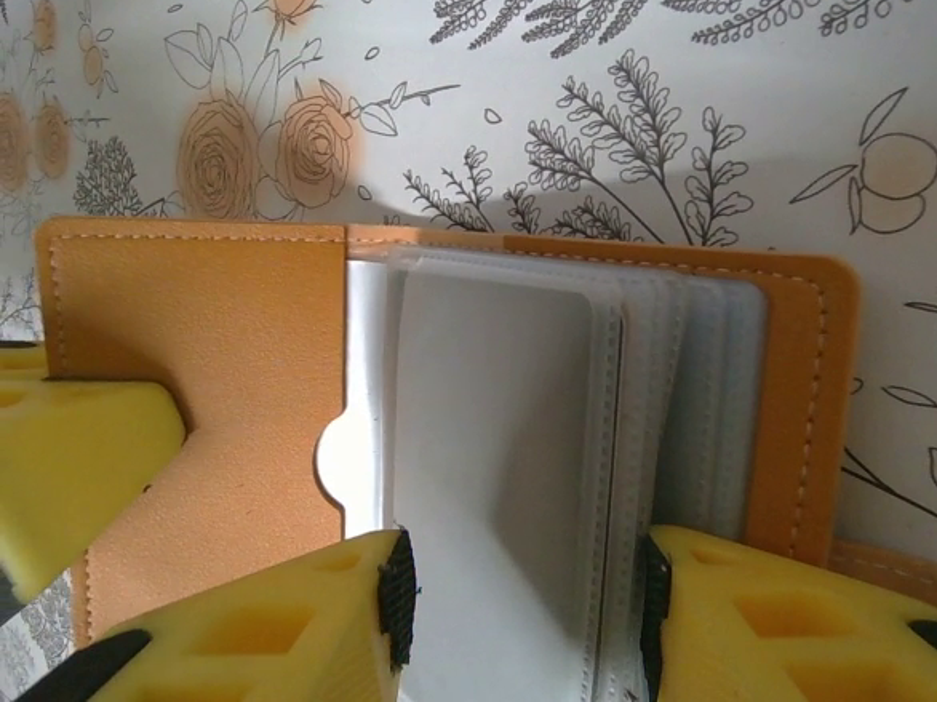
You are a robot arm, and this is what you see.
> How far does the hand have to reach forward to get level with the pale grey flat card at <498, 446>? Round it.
I'd say 0.01 meters.
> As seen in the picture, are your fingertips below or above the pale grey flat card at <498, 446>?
In the picture, the fingertips are below the pale grey flat card at <498, 446>.
